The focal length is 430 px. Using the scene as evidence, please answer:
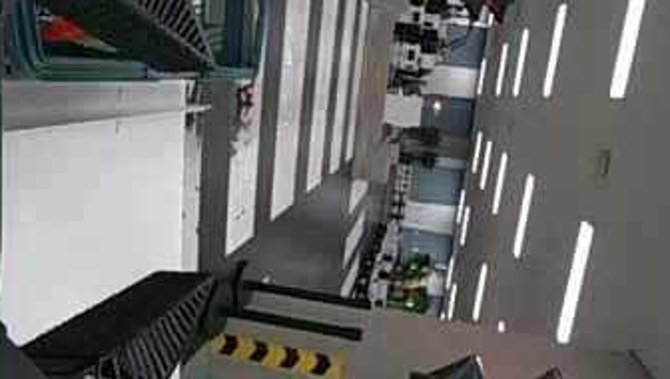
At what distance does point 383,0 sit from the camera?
6205mm

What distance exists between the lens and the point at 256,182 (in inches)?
117.15

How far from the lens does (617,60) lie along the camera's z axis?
12.011 ft

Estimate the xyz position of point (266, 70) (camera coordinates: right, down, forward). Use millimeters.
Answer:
(-448, -781, 2843)

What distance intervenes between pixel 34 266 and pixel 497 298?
756.9cm

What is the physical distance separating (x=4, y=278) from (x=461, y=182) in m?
13.848

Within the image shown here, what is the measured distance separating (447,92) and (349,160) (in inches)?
319.84

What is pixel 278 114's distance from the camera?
3.190 m

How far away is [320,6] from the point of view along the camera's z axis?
12.299 ft

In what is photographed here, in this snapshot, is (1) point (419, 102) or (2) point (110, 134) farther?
(1) point (419, 102)

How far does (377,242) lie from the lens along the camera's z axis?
11.946m

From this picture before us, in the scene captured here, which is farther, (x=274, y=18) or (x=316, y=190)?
(x=316, y=190)

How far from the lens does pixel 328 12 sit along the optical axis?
13.155 ft

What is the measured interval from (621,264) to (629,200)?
0.493 m

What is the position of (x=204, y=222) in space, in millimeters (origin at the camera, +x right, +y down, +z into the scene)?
(-693, 174, 2366)

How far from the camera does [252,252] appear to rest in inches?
123.43

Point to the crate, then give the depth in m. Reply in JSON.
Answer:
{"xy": [140, 74], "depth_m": 0.309}

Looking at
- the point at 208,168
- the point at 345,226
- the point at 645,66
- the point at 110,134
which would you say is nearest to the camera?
the point at 110,134
